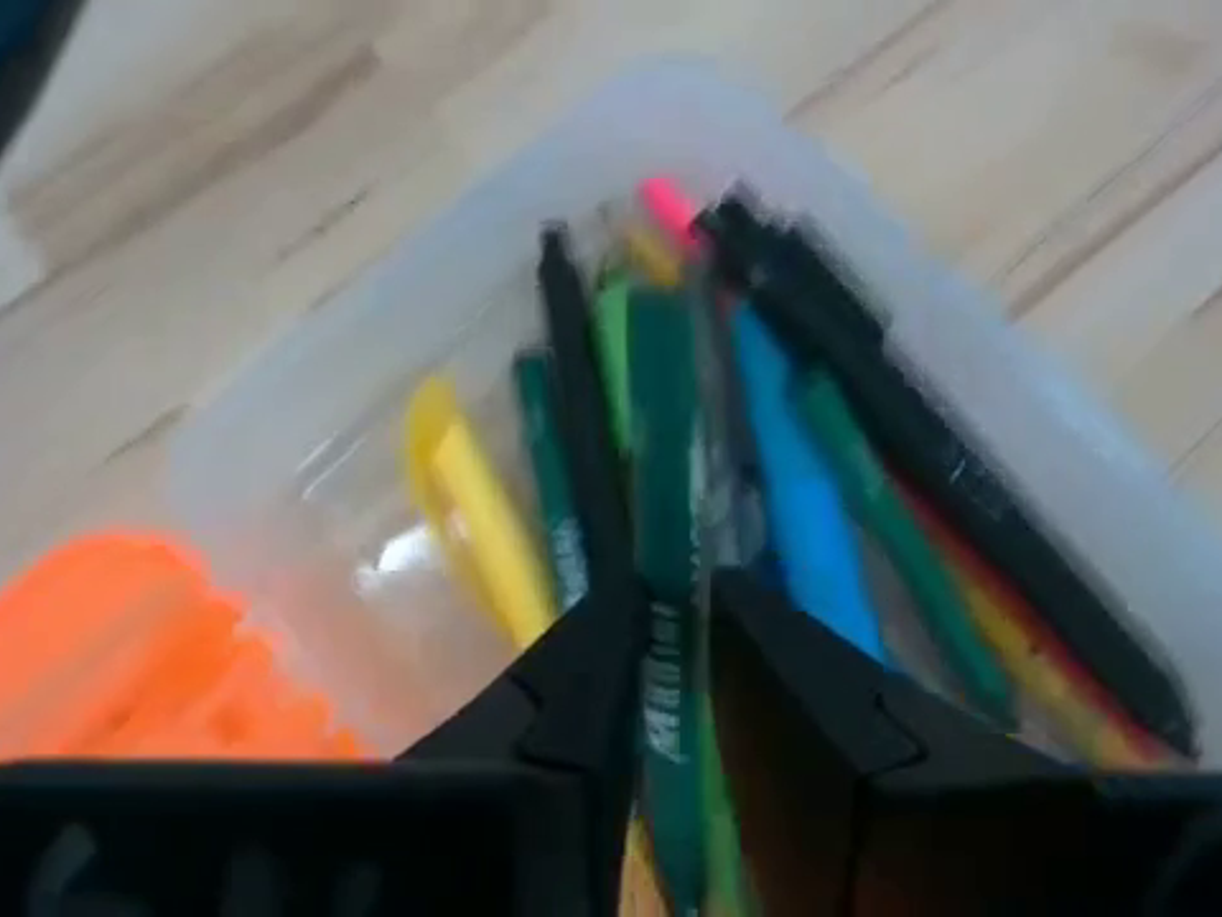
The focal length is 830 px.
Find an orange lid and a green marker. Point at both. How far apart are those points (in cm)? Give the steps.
Orange lid: pixel (103, 666), depth ≈ 15.9 cm
Green marker: pixel (879, 508), depth ≈ 15.6 cm
Gap in the image plane ≈ 15.3 cm
Depth gap = 15.9 - 15.6 = 0.3 cm
Total distance = √(gap in the image plane² + depth gap²) = √(15.3² + 0.3²) = 15.3 cm
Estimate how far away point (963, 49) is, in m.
0.202
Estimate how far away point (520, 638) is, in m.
0.157
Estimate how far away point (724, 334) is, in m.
0.165
